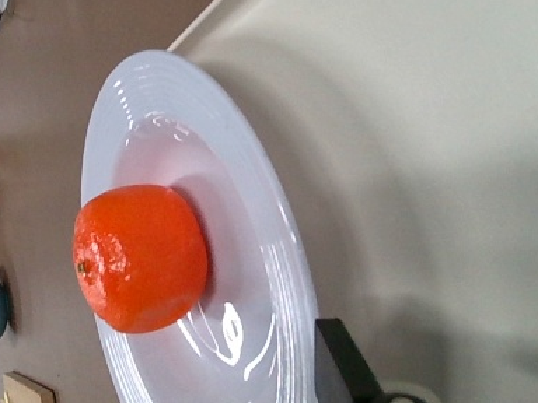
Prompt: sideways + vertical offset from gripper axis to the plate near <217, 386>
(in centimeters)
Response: Right: 2.6 cm, then down: 8.8 cm.

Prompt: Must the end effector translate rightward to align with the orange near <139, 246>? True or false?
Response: False.

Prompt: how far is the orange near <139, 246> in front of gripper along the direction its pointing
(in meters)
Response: 0.088 m.

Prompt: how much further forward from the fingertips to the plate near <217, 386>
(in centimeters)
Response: 11.0 cm.

